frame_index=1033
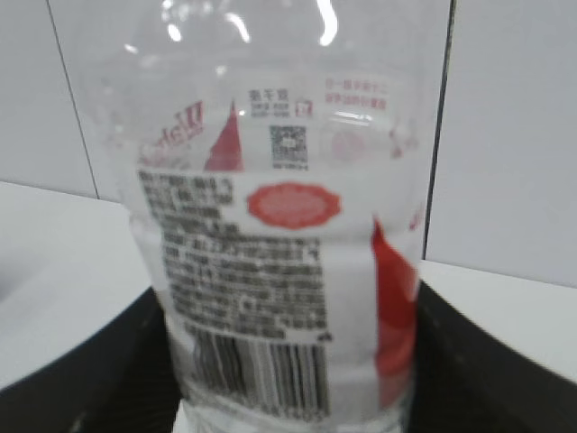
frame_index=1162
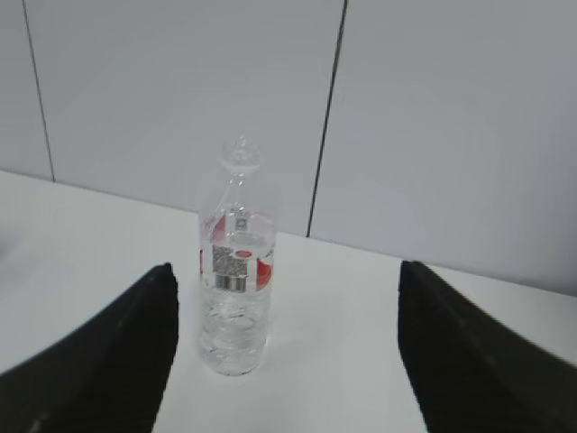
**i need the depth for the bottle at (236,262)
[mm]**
336

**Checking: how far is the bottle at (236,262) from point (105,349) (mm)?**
257

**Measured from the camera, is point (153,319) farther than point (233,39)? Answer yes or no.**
no

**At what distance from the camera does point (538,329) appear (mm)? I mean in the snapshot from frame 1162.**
525

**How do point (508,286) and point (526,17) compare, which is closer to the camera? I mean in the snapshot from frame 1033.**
point (526,17)

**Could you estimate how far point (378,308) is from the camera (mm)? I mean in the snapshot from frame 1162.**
530

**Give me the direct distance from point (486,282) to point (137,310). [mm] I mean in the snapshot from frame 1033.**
368

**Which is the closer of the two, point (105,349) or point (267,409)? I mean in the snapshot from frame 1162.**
point (105,349)

